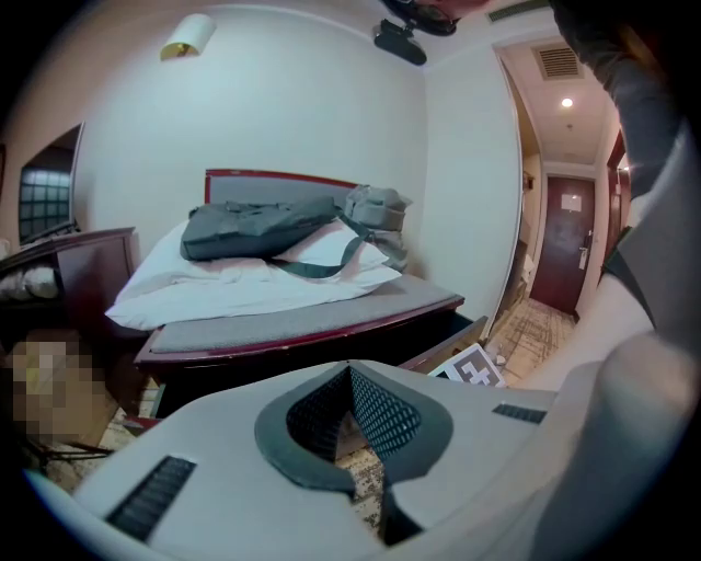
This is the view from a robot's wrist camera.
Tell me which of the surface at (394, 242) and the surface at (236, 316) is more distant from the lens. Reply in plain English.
Given the surface at (394, 242) and the surface at (236, 316), the farther one from the lens is the surface at (394, 242).
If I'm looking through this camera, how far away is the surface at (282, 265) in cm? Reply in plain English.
In camera coordinates, the surface at (282, 265) has a depth of 45.3 centimetres.
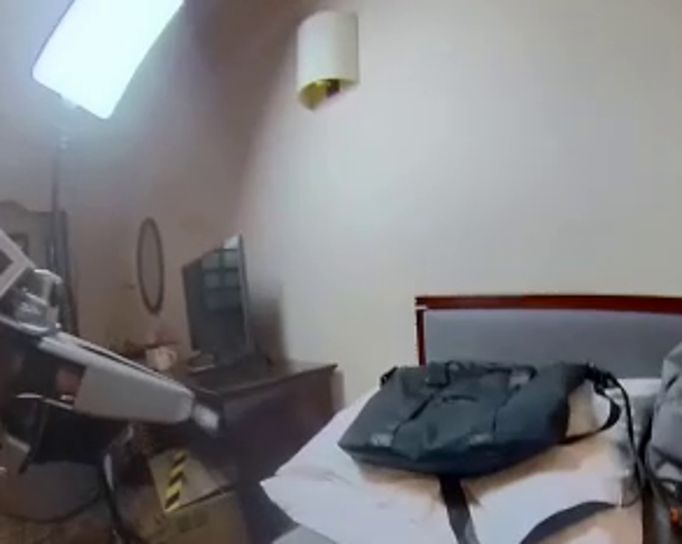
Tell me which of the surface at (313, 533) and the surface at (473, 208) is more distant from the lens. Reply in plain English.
Given the surface at (313, 533) and the surface at (473, 208), the farther one from the lens is the surface at (473, 208).
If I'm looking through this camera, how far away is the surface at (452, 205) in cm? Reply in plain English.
In camera coordinates, the surface at (452, 205) has a depth of 90.8 centimetres.
